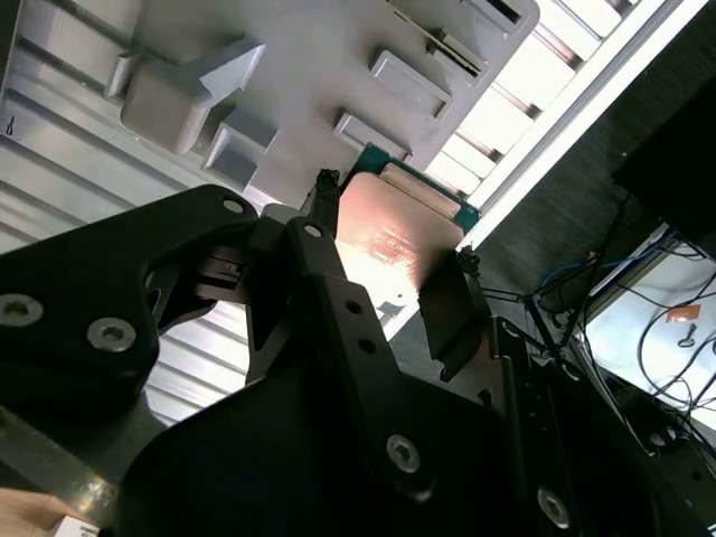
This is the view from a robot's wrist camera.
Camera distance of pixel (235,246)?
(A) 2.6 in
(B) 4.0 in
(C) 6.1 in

(B) 4.0 in

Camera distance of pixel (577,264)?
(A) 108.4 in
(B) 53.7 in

(B) 53.7 in

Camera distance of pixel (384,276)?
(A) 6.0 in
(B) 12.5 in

(A) 6.0 in

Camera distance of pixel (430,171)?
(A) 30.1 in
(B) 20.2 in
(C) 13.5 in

(C) 13.5 in

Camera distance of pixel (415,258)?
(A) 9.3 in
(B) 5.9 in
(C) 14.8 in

(B) 5.9 in

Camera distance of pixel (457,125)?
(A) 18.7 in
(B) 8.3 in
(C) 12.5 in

(C) 12.5 in

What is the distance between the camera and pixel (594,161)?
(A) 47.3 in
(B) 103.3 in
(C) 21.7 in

(A) 47.3 in

